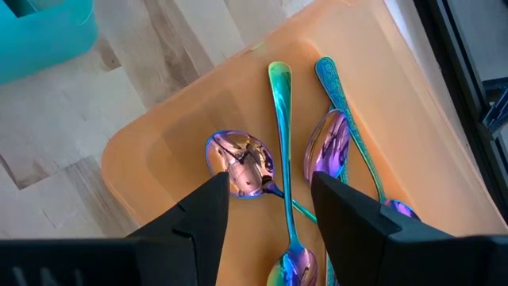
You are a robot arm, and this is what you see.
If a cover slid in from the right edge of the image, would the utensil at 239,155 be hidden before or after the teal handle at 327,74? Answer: after
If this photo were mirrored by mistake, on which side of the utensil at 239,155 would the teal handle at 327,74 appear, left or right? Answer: left
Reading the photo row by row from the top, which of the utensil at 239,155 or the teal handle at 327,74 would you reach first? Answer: the teal handle
